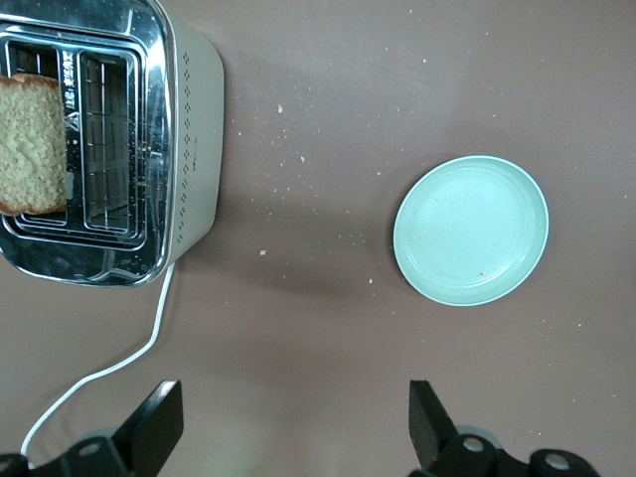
**Express the location of the slice relative to the camera as a 3D vector in mm, with the axes being x right, y down, z forward.**
(-219, -101, 289)

**Measured from the gripper fingertips, where does the toaster sit? Use mm and the camera axes x right, y down, z forward, and give x, y, z.**
(-126, -186, 124)

